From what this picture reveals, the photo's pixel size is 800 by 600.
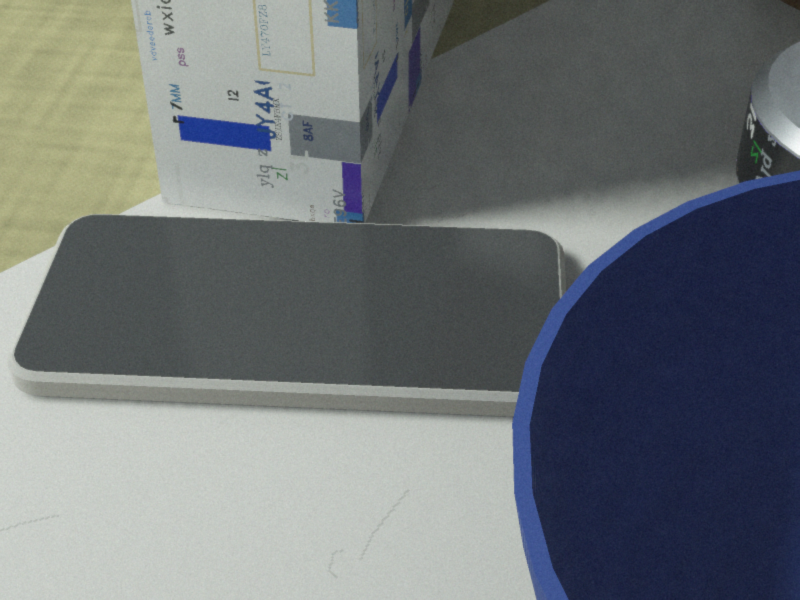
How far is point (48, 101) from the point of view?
1.393 ft

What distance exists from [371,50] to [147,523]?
14.2 cm

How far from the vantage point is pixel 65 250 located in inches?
13.79

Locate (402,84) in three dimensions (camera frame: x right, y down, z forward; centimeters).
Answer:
(0.1, -6.7, 39.8)

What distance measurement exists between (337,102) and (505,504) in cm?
12.0

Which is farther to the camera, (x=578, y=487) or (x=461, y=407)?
(x=461, y=407)

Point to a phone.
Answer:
(288, 313)

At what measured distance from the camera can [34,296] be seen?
337 mm

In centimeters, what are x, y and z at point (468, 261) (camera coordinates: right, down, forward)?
(1.9, -1.0, 34.6)

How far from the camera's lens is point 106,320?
12.93 inches

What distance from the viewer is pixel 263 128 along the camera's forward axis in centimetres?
35.4

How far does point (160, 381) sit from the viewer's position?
1.025ft

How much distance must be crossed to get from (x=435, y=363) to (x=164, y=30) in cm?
11.6

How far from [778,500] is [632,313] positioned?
5.8 cm

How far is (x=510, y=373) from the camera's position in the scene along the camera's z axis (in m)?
0.31

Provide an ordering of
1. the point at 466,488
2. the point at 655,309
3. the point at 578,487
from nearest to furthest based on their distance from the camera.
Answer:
the point at 578,487 < the point at 655,309 < the point at 466,488

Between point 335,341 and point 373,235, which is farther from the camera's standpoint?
point 373,235

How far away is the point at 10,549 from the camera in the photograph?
0.28m
